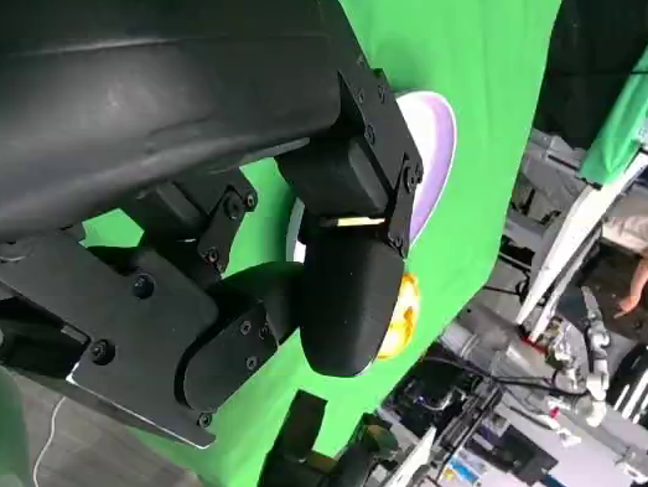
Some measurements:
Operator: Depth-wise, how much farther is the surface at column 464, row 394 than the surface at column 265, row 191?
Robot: 272 cm.
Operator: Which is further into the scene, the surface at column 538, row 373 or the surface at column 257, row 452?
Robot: The surface at column 538, row 373.
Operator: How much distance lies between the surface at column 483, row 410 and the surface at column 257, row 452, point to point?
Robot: 290 cm.
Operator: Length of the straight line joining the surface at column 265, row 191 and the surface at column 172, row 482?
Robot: 187 cm.
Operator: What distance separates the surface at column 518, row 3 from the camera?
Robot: 46 cm.
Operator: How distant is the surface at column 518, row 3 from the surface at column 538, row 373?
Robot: 259 cm.
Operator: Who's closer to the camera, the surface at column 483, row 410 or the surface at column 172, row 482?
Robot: The surface at column 172, row 482.
